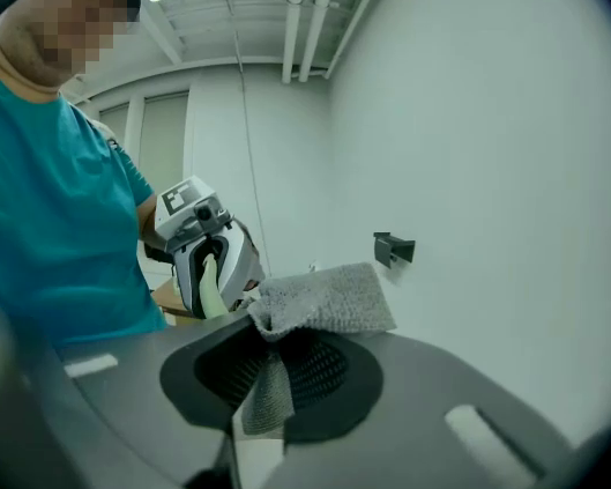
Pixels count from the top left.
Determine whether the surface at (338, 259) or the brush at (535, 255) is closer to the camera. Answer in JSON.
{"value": null}
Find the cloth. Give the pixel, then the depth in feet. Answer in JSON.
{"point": [322, 302], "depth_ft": 0.3}
